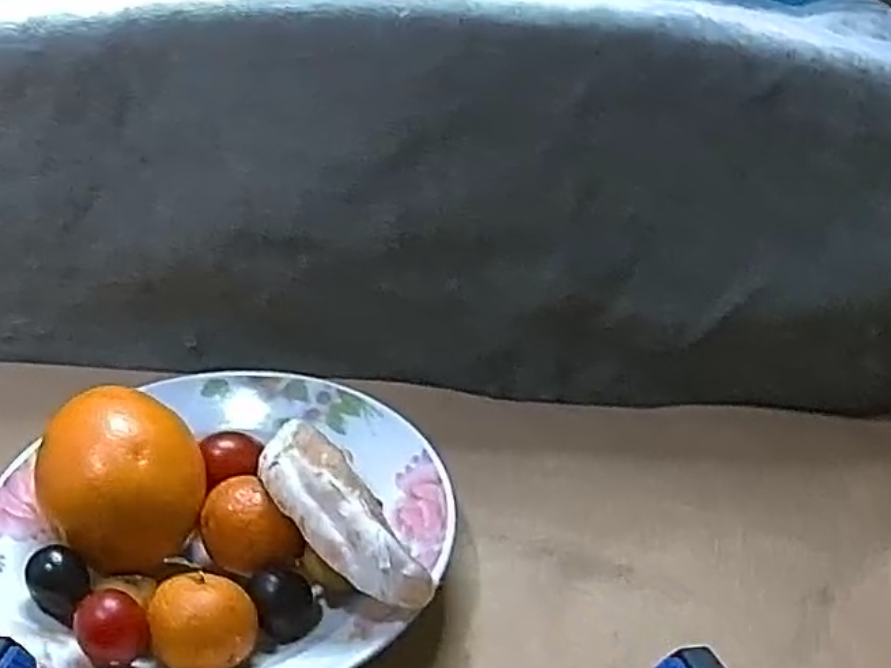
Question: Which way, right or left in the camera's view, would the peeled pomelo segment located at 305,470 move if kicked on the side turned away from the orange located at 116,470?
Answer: Left

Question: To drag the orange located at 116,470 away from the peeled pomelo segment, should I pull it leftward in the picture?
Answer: Yes

